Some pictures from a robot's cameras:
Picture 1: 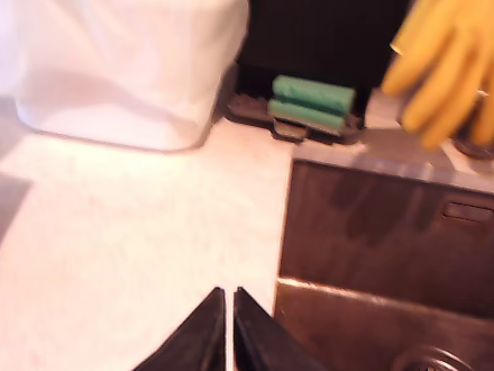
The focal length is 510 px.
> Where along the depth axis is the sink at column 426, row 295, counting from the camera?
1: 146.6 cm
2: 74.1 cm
2
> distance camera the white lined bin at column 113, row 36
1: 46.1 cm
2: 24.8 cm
1
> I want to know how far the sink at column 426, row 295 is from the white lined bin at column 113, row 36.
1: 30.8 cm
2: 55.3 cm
2
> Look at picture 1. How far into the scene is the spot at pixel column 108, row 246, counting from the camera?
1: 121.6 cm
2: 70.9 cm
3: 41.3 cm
3
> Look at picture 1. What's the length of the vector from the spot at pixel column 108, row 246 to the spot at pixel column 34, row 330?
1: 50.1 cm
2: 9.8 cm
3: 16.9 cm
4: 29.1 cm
2
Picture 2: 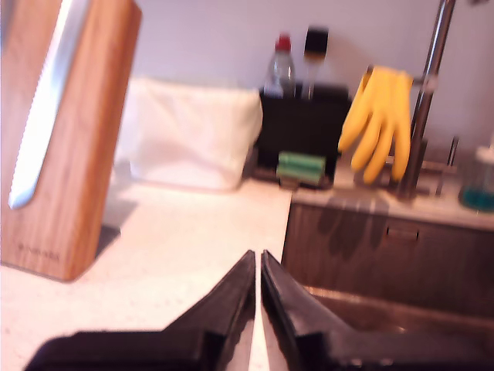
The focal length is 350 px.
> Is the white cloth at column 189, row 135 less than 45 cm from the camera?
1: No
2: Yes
1
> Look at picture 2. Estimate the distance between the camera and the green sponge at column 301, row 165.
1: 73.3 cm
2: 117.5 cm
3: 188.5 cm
1
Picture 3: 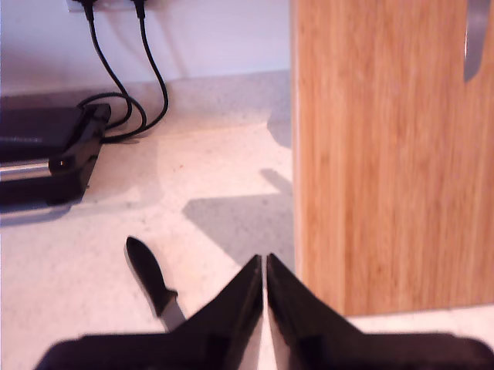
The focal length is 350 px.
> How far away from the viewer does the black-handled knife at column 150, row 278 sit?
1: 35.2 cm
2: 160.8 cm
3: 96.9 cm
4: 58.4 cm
1
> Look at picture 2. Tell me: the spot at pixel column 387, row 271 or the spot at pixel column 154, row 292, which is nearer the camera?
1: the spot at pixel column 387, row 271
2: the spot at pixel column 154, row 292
2
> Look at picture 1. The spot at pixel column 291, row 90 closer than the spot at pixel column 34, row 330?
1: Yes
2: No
2
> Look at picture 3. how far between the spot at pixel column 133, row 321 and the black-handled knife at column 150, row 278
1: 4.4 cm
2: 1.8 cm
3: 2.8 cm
1
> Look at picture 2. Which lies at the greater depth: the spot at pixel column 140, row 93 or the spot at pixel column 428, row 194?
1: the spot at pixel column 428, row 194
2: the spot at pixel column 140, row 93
1
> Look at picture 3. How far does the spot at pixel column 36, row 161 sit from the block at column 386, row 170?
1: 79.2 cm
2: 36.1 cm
2
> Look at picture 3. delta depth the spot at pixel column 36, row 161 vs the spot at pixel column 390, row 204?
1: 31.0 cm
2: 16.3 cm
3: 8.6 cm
3
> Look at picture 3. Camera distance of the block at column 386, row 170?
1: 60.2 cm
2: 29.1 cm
2
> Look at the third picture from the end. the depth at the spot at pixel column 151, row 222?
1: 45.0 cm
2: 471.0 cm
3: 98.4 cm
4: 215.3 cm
1
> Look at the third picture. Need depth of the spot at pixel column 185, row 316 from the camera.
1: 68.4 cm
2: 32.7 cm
2
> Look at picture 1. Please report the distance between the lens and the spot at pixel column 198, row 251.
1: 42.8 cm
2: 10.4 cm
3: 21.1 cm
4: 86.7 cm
1
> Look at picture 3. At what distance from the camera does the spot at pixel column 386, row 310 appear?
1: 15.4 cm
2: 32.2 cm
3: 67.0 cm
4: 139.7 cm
2
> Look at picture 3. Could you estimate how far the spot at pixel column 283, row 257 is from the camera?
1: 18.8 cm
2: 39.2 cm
2
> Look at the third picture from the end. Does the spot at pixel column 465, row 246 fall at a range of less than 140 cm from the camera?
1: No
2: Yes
2
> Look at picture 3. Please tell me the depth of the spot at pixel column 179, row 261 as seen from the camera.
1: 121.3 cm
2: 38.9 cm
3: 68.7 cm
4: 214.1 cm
2
